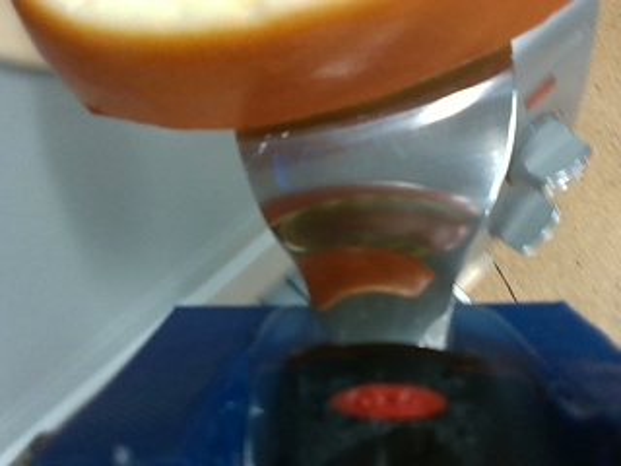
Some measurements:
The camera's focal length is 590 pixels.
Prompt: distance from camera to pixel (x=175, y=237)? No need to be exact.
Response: 7 inches

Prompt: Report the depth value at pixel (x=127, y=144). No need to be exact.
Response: 8 inches

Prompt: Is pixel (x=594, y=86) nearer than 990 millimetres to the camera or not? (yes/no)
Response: yes

